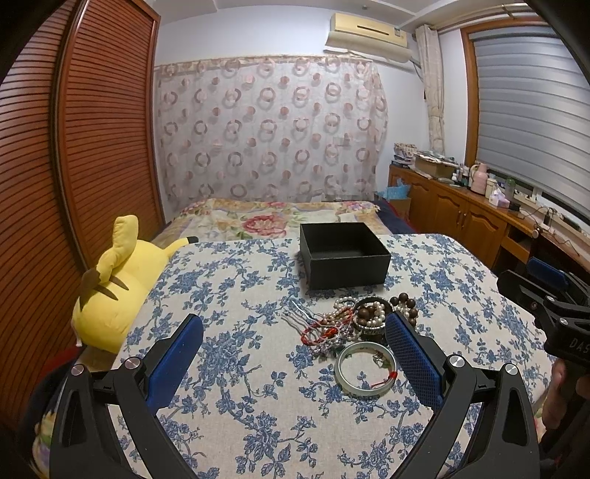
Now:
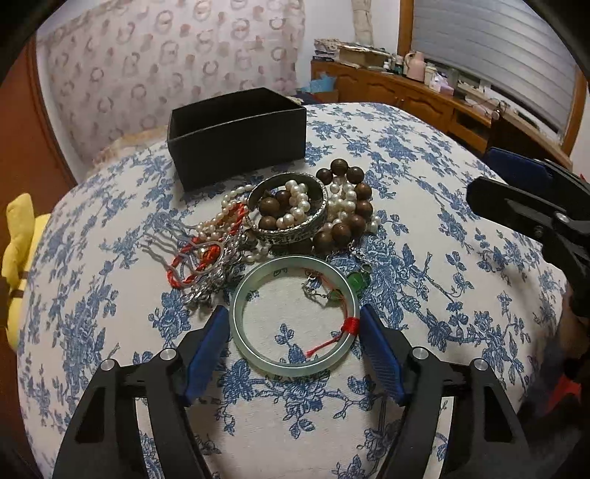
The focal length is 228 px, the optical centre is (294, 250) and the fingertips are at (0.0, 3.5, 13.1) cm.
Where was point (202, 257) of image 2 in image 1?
[325, 332]
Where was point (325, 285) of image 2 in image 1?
[383, 358]
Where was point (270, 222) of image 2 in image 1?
[363, 322]
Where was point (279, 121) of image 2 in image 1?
[375, 261]
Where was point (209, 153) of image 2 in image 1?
[332, 273]
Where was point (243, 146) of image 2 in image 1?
[352, 273]
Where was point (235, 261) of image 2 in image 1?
[344, 338]
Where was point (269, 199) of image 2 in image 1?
[364, 309]
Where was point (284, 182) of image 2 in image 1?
[372, 301]
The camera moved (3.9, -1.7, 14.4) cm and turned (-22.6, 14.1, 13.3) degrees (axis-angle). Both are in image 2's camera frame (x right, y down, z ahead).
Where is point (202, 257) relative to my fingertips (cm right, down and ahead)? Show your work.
In image 1: (325, 332)
Lens distortion: too large to triangulate
Depth ≈ 14.0 cm
Right of the camera ≈ -6.0 cm
Down from the camera ≈ 0.5 cm
From the fingertips = (right, down, depth) − fingertips = (-6.0, 0.5, 14.0) − (0.0, 3.5, 13.1) = (-6.0, -3.0, 0.9) cm
Between the fingers? no
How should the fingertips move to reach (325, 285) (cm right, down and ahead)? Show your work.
In image 1: (383, 358)
Lens distortion: too large to triangulate
Depth ≈ 13.7 cm
Right of the camera = (x − centre x) × depth / focal length = (325 − 294) × 13.7 / 228 = 1.9 cm
Down from the camera = (y − centre y) × depth / focal length = (285 − 250) × 13.7 / 228 = 2.1 cm
From the fingertips = (right, down, depth) − fingertips = (1.9, 2.1, 13.7) − (0.0, 3.5, 13.1) = (1.9, -1.4, 0.6) cm
Between the fingers? maybe
